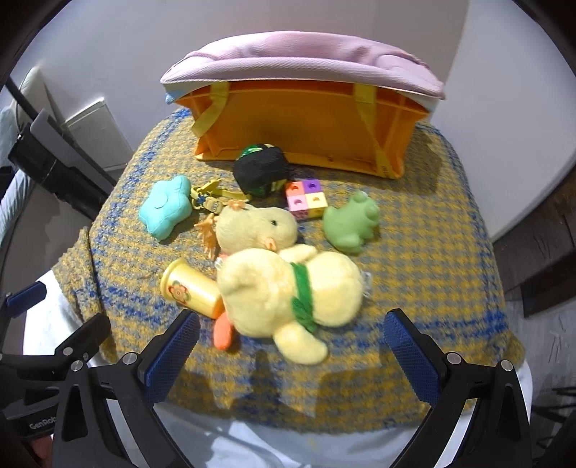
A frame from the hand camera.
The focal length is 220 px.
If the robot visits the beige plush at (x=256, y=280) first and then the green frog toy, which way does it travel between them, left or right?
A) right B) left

A

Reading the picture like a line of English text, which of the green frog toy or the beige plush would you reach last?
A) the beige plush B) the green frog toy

B

